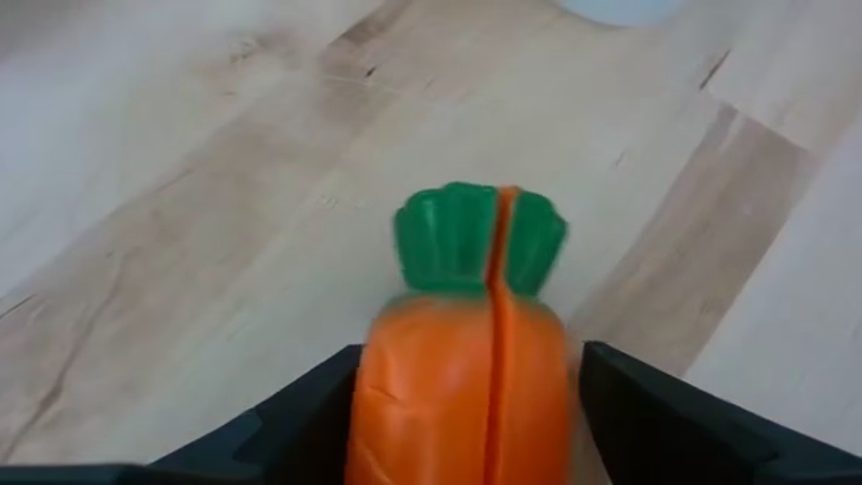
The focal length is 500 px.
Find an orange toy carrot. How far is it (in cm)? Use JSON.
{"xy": [459, 438], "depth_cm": 7.1}
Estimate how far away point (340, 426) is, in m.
0.08
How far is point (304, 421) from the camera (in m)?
0.07
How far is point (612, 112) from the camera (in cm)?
13.2
